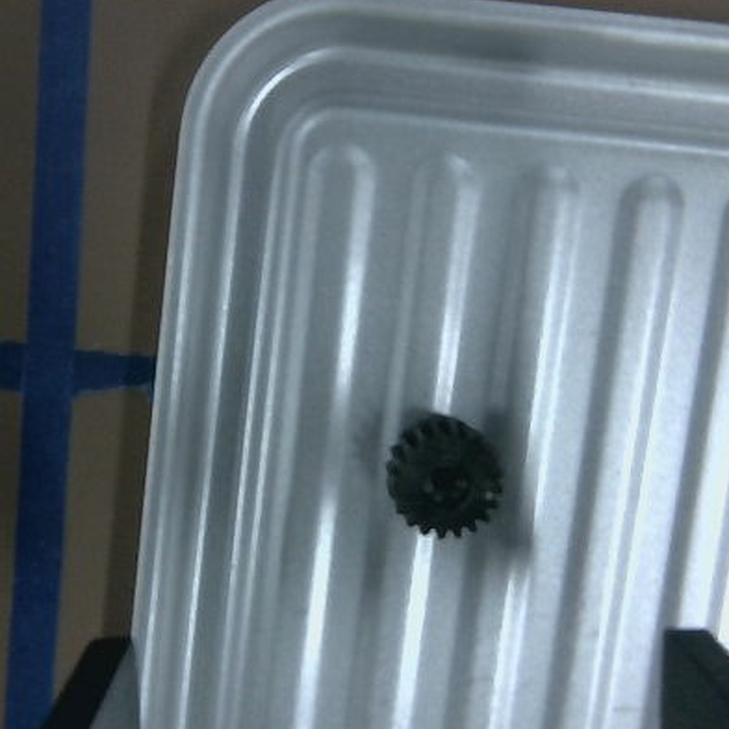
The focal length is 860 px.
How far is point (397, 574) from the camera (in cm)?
17.5
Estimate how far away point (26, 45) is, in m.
0.17
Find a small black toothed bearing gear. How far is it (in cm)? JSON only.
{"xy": [444, 468], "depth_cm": 16.2}
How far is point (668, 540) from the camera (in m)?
0.17
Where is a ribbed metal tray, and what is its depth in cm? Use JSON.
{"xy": [609, 240], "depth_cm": 16.8}
